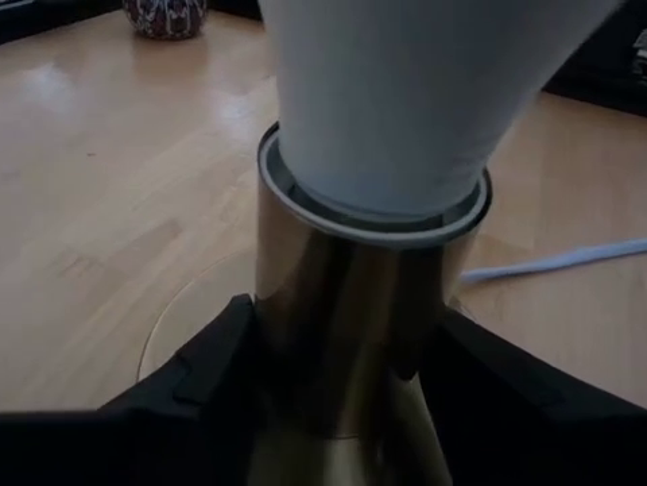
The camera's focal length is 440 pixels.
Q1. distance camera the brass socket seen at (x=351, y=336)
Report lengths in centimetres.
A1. The z-distance from the camera to the brass socket seen at (x=351, y=336) is 7.6 cm.

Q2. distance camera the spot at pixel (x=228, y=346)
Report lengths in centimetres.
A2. The z-distance from the camera to the spot at pixel (x=228, y=346) is 7.9 cm.

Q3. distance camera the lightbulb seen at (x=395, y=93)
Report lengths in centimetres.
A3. The z-distance from the camera to the lightbulb seen at (x=395, y=93) is 5.1 cm.

